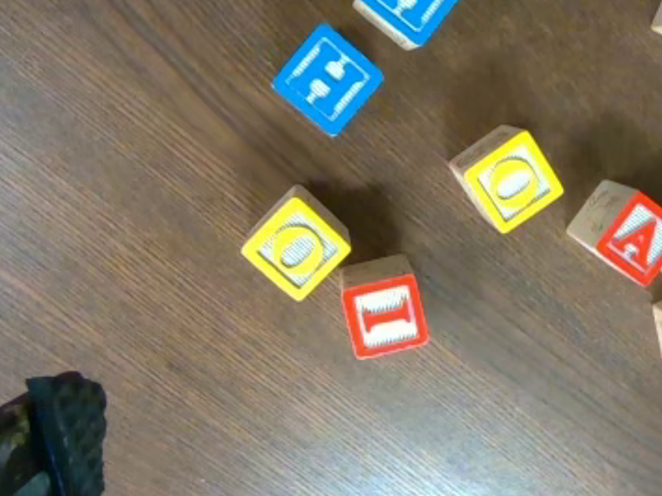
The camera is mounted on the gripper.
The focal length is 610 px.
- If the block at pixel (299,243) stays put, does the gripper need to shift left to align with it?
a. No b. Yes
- b. Yes
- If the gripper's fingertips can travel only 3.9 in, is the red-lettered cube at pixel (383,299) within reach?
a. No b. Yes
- a. No
